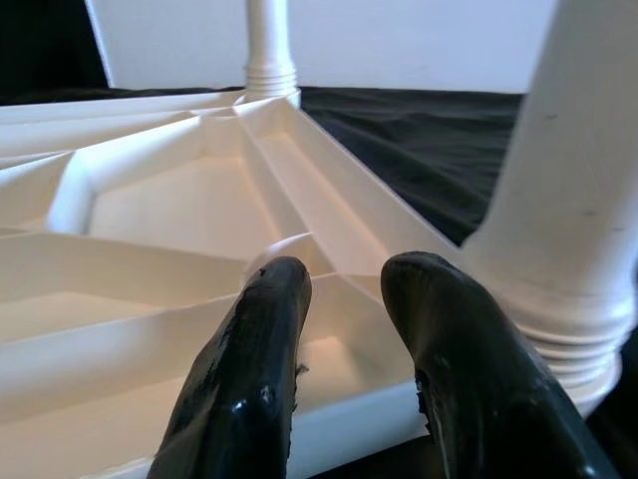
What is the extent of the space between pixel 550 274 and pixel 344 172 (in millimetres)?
143

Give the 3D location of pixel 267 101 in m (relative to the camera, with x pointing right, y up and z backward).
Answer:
(-0.043, 0.109, -0.329)

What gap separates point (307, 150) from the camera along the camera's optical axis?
294 mm

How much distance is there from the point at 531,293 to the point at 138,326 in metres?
0.121

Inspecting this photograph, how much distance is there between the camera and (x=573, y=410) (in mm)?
62

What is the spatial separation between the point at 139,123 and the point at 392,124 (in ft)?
0.686

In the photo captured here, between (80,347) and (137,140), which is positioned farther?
(137,140)

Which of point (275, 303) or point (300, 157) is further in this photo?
point (300, 157)

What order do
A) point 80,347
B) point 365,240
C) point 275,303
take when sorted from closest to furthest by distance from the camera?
point 275,303 → point 80,347 → point 365,240

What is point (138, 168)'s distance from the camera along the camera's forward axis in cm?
26.5

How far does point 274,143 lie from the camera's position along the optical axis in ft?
1.074

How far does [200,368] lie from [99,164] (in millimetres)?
229

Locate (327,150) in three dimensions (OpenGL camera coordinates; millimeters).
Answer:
(5, 55, -263)

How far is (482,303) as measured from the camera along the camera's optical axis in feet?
0.236

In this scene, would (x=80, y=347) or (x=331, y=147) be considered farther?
(x=331, y=147)

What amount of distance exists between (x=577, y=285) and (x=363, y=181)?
0.410 feet

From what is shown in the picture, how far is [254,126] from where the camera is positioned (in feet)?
1.056

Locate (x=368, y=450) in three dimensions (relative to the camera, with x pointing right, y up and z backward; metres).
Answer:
(0.014, -0.063, -0.119)

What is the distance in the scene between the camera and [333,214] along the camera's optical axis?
232 mm

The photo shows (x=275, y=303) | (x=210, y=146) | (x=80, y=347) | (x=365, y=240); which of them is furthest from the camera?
(x=210, y=146)

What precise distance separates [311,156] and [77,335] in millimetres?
197

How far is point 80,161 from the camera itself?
237 millimetres

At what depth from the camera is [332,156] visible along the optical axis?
25.6 centimetres
